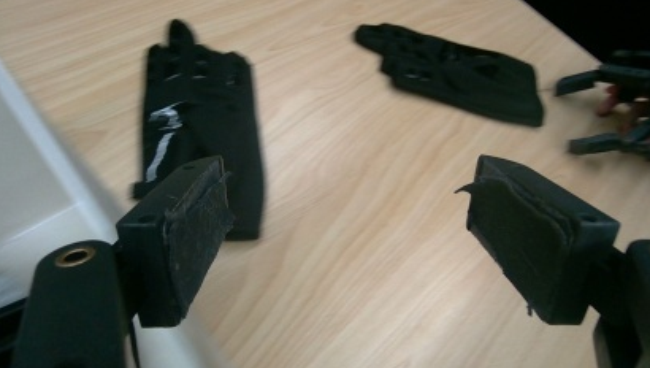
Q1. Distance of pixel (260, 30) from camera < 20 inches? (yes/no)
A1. Yes

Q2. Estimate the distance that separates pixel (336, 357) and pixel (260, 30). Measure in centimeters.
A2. About 32.1 centimeters

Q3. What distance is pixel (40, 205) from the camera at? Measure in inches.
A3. About 9.4 inches

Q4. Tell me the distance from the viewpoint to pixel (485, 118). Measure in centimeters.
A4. About 37.9 centimeters

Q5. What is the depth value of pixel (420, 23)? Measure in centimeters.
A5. About 42.7 centimeters

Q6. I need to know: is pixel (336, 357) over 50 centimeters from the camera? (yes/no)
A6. No

